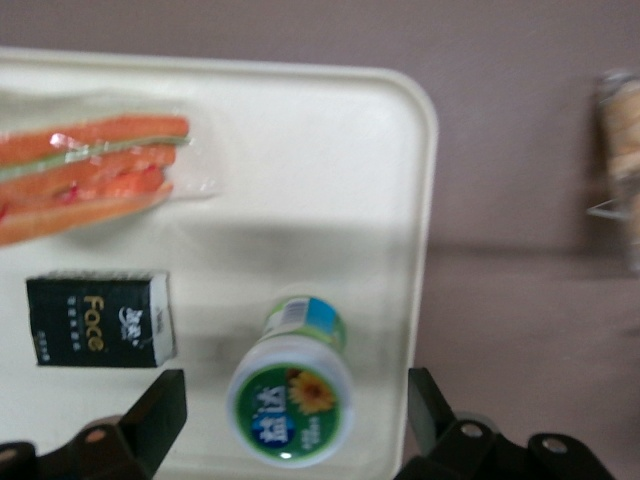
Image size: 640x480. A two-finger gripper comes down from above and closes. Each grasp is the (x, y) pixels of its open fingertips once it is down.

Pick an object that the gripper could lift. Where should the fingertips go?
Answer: [[40, 263], [183, 295]]

